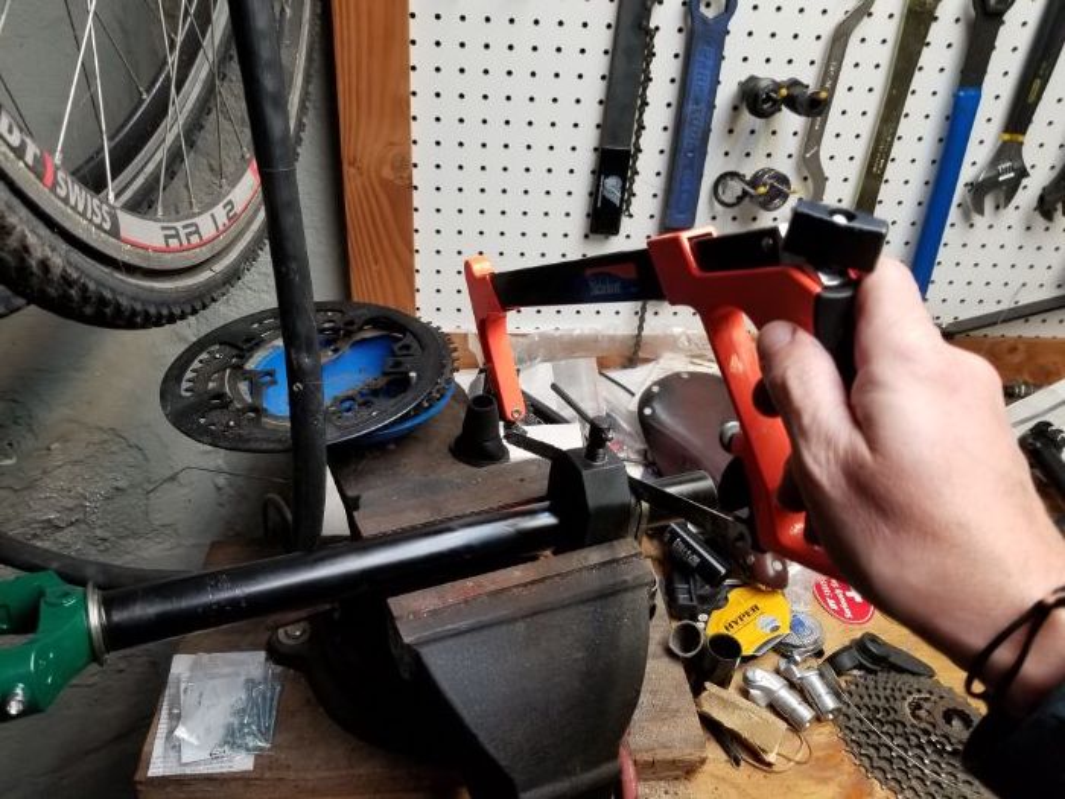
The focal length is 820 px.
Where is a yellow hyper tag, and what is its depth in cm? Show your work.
Pixel: (753, 618)
Opposite edges: (708, 623), (790, 615)
Size in pixels = √((790 - 708)² + (623 - 615)²) = 82 px
True size ≈ 5.9 cm
Distance from the camera = focal length × true size / size in pixels = 820 × 5.9 / 82 = 59.0 cm
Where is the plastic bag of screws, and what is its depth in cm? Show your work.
Pixel: (228, 705)
Opposite edges: (187, 761), (263, 656)
Size in pixels = √((263 - 187)² + (761 - 656)²) = 130 px
True size ≈ 7.7 cm
Distance from the camera = focal length × true size / size in pixels = 820 × 7.7 / 130 = 48.6 cm
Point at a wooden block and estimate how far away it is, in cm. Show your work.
Pixel: (381, 770)
Opposite edges: (148, 738), (700, 729)
Size in pixels = √((700 - 148)² + (738 - 729)²) = 552 px
True size ≈ 31.7 cm
Distance from the camera = focal length × true size / size in pixels = 820 × 31.7 / 552 = 47.1 cm
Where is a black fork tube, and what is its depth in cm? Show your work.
Pixel: (323, 574)
Opposite edges: (104, 624), (560, 524)
Size in pixels = √((560 - 104)² + (624 - 524)²) = 467 px
True size ≈ 21.2 cm
Distance from the camera = focal length × true size / size in pixels = 820 × 21.2 / 467 = 37.2 cm
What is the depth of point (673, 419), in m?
0.683
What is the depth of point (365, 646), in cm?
47.1
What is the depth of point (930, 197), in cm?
70.9
